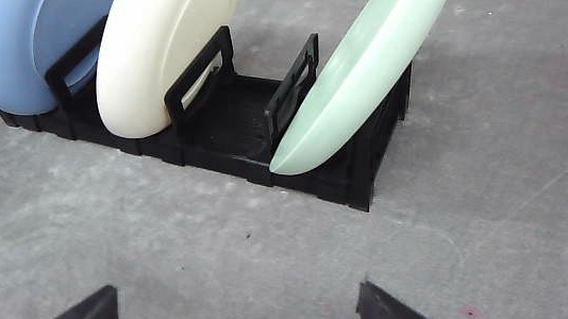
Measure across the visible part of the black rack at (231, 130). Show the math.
Actual size ≈ 12.4 cm
Edge pixels: (188, 165), (221, 28)
Size in the image = √((221 − 188)² + (165 − 28)²) = 141 px
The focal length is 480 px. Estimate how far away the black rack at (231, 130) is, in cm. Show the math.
Depth = focal length × actual size / size in the image = 480 × 12.4 / 141 = 42.2 cm
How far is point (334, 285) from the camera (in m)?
0.329
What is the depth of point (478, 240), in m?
0.331
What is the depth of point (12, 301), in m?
0.372
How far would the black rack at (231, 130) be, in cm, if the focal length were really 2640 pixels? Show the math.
Depth = focal length × actual size / size in the image = 2640 × 12.4 / 141 = 232.2 cm
